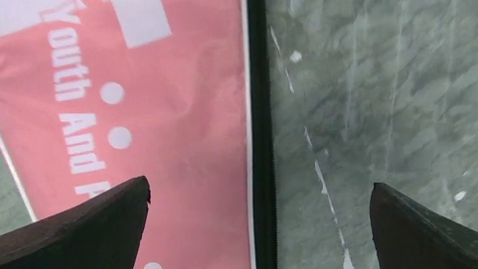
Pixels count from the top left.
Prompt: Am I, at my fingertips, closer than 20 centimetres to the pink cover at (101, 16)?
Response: Yes.

